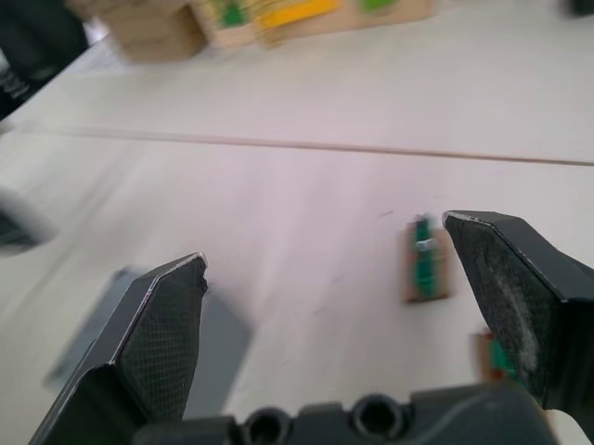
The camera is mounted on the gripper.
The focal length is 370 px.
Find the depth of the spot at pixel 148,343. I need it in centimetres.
6.8 centimetres

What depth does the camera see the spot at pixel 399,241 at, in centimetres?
22.6 centimetres

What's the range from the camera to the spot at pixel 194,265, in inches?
4.0 inches

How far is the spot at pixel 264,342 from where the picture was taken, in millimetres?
206 millimetres

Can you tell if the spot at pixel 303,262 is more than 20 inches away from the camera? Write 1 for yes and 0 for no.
0

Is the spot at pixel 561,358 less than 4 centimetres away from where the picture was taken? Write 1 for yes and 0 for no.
0

